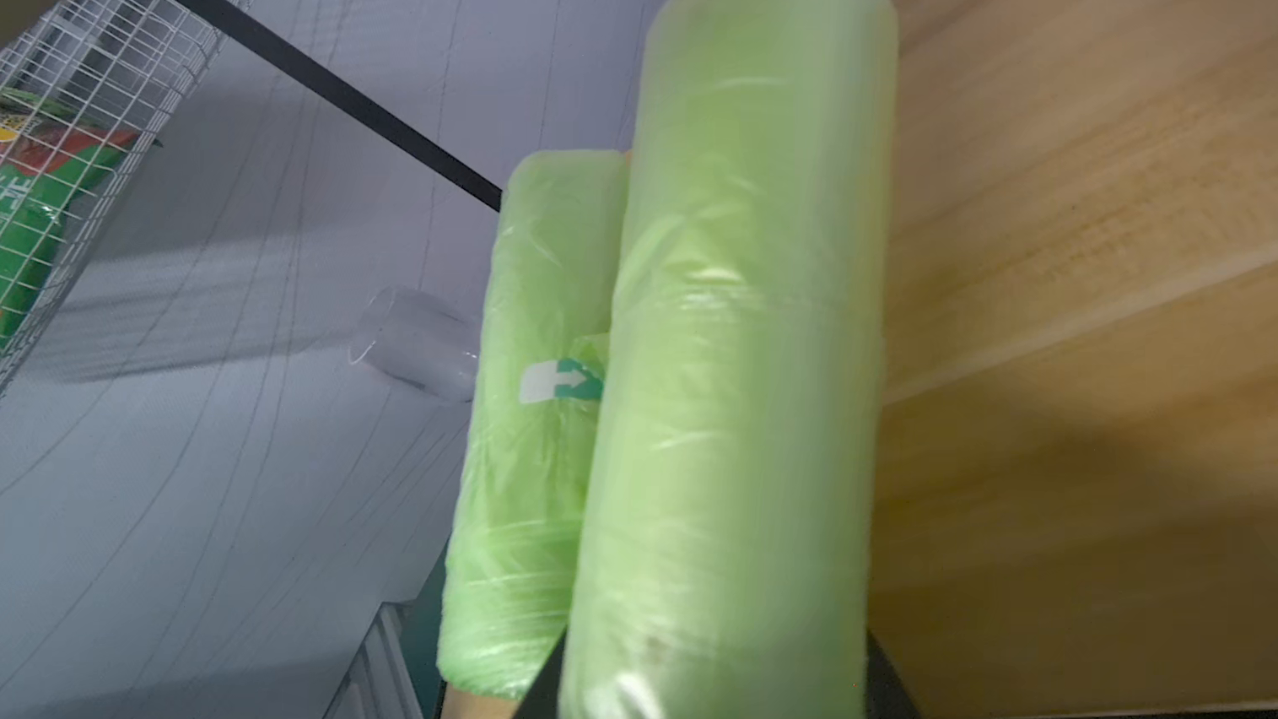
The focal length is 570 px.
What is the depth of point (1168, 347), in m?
0.10
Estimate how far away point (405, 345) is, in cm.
40.1
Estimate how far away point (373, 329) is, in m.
0.39
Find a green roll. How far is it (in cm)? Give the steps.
Pixel: (543, 336)
Edge pixels: (491, 696), (573, 151)
Size in pixels = √((573 − 491)² + (696 − 151)²) = 551 px
True size ≈ 14.0 cm
Distance = focal length × true size / size in pixels = 570 × 14.0 / 551 = 14.5 cm
